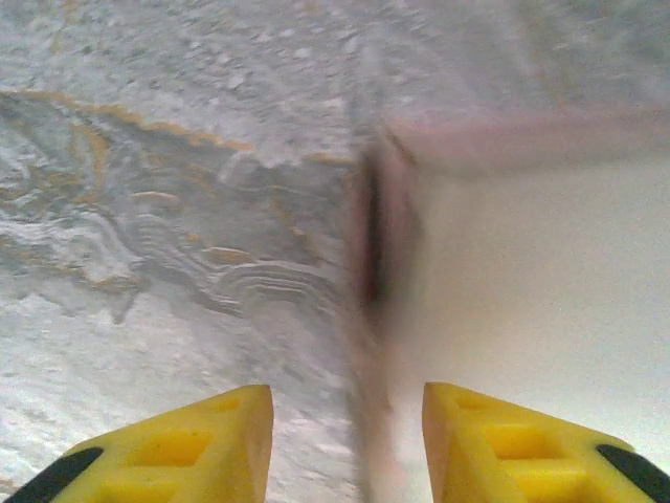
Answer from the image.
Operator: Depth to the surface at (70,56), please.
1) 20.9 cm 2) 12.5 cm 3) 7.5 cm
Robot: 2
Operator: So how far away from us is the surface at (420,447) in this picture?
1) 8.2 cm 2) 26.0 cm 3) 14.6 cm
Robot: 3
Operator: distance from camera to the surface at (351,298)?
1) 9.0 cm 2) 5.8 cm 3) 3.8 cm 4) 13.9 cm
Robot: 4
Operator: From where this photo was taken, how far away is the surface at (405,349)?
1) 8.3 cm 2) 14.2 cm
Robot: 2
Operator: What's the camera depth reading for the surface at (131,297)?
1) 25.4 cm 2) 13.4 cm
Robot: 2
